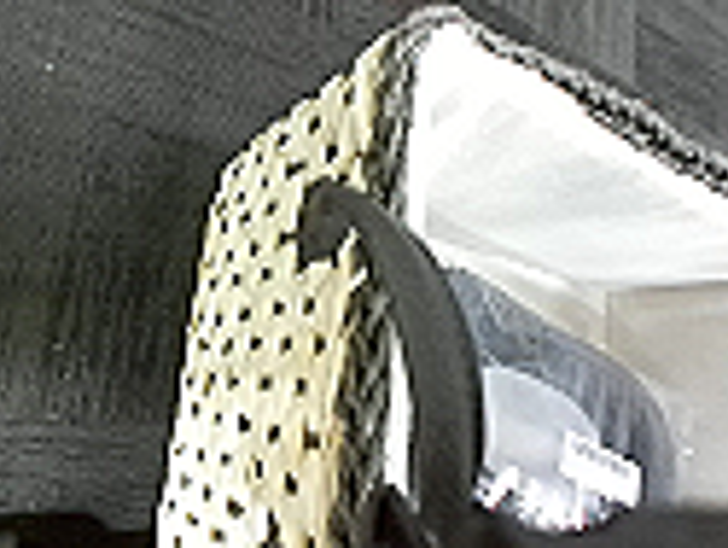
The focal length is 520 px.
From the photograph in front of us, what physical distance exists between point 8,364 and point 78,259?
106 millimetres

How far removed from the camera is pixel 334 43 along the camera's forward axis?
63.5 cm

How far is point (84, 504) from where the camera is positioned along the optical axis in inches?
17.07

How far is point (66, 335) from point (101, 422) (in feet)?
0.280

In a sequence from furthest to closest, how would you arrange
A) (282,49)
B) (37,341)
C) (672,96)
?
(672,96)
(282,49)
(37,341)

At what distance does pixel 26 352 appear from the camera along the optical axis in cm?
41.8

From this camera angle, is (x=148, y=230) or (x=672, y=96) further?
(x=672, y=96)

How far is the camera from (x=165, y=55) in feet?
1.679

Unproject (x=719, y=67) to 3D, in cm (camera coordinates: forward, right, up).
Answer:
(123.3, 77.5, 45.3)

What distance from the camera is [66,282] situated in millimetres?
441

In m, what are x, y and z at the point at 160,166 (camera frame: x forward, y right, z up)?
(0.499, -0.200, 0.106)

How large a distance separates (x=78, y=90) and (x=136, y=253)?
0.158 m

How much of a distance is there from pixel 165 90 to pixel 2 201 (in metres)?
0.187

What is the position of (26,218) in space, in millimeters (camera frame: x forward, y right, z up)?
(426, -292, 48)

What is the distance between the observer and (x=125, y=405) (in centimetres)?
46.1

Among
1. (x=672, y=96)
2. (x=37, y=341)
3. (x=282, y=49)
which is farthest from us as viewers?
(x=672, y=96)

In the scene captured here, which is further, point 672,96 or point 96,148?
point 672,96

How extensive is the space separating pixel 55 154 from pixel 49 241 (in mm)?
79

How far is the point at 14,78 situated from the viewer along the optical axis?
430mm

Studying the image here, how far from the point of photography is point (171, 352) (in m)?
0.490

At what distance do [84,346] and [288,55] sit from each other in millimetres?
385

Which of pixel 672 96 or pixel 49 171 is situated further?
pixel 672 96

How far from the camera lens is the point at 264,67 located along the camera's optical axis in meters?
0.577
